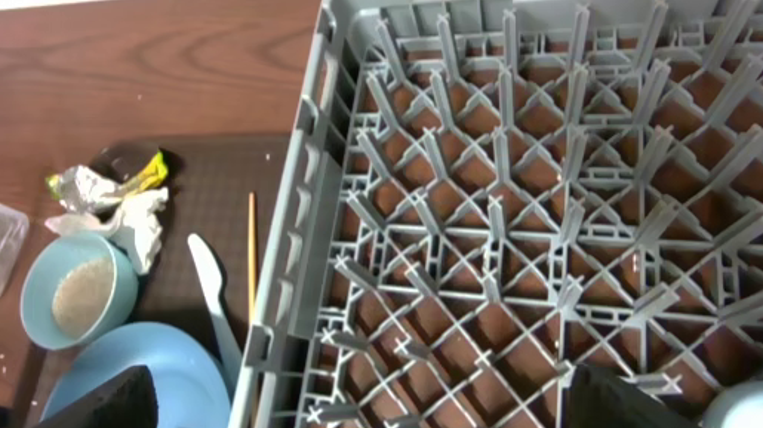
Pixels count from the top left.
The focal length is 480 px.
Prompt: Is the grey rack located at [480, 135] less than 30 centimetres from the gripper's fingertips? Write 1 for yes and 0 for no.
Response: 0

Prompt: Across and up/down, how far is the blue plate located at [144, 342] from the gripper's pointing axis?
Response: 20.7 centimetres to the left, 21.0 centimetres down

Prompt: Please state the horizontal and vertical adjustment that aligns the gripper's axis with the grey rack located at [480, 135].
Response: 10.3 centimetres to the right, 3.4 centimetres down

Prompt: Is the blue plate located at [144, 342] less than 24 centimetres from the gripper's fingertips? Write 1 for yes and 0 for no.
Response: 0

